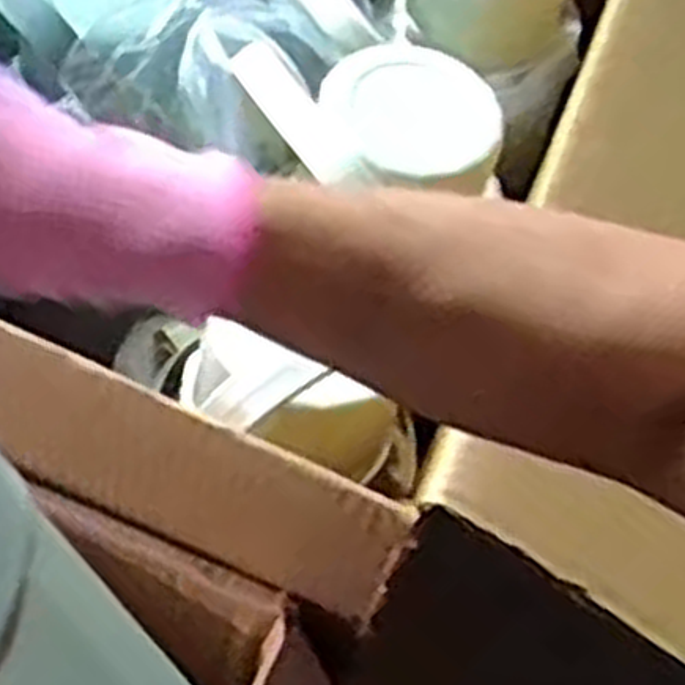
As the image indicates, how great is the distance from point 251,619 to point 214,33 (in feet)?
0.990

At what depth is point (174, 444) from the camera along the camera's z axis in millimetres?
531

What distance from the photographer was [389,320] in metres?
0.367

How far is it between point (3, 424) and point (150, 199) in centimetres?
29.2

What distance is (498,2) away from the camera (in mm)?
784

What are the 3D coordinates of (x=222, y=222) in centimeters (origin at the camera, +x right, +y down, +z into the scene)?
(-3.2, -3.2, 32.7)

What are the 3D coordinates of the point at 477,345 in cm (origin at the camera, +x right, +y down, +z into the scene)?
(3.9, 0.1, 37.4)

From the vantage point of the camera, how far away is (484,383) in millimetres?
388

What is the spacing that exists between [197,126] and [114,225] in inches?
13.72

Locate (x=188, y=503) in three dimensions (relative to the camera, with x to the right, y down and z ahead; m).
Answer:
(-0.072, 0.074, 0.568)

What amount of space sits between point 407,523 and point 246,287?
0.624ft

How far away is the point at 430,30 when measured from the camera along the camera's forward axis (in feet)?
2.692

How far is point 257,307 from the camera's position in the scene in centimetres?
35.9

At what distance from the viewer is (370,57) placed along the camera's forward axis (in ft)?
2.234

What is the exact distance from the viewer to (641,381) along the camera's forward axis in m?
0.386

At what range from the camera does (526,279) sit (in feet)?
1.225

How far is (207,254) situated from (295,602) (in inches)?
11.45
